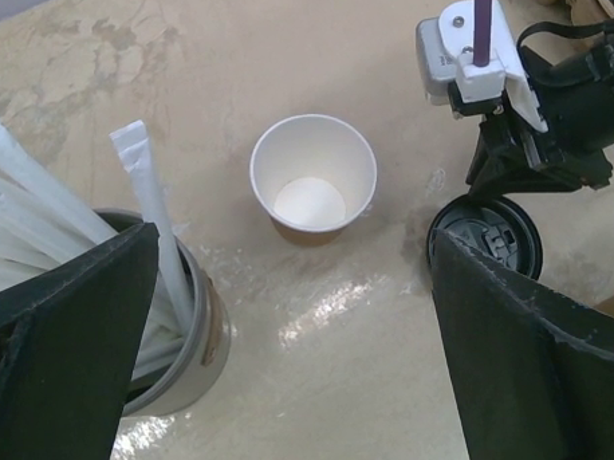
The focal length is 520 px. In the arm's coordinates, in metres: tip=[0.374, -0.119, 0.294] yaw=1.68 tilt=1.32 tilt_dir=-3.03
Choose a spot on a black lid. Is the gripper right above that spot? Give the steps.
Black lid: pixel (492, 225)
Going straight down, the gripper lands at: (300, 353)
Gap right in the image ≈ 0.153 m
Gap up in the image ≈ 0.094 m
Image right, in the arm's axes = (cos(yaw), sin(yaw)) = (cos(1.68), sin(1.68)) = (-0.109, 0.994)
Image up, in the arm's axes = (-sin(yaw), cos(yaw)) = (-0.994, -0.109)
Move = gap right · image right + gap up · image up = 0.153 · (-0.109, 0.994) + 0.094 · (-0.994, -0.109) = (-0.110, 0.142) m
New position = tip + move = (0.374, -0.119) + (-0.110, 0.142) = (0.264, 0.023) m
Length of the move = √((-0.110)² + 0.142²) = 0.180 m
Lined up (within 0.02 m)? 0.180 ≥ 0.02, so no
